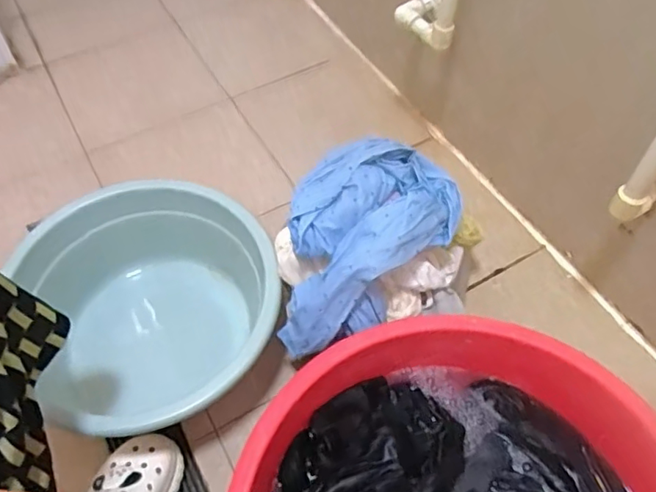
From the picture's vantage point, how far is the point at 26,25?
4.608 feet

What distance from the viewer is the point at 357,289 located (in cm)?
70.3

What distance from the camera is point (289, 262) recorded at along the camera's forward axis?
759 millimetres

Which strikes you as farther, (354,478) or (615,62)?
(615,62)

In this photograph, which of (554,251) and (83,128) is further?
(83,128)

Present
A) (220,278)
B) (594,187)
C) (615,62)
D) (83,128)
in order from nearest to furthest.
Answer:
1. (615,62)
2. (594,187)
3. (220,278)
4. (83,128)

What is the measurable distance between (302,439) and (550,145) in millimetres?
591

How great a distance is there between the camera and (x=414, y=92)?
1211mm

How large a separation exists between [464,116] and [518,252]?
0.290 meters

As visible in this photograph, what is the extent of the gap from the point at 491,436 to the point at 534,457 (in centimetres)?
5.3

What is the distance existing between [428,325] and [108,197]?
53.4 cm

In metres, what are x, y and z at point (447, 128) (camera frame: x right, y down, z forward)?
(0.243, -0.238, 1.157)

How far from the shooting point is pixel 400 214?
714 millimetres

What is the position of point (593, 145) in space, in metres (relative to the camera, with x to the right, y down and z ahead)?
(0.369, -0.140, 0.792)

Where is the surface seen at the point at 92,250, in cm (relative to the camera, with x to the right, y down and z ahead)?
(-38.7, 0.7, 92.8)

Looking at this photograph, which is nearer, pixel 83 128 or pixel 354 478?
pixel 354 478

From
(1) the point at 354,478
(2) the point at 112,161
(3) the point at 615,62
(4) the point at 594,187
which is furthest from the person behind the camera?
(2) the point at 112,161

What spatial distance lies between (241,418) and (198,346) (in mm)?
212

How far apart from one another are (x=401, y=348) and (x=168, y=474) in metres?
0.354

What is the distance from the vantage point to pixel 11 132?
1201 mm

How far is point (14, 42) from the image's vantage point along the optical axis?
1.426 m

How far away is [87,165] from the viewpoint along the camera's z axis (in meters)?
1.136

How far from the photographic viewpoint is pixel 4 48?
1268 mm
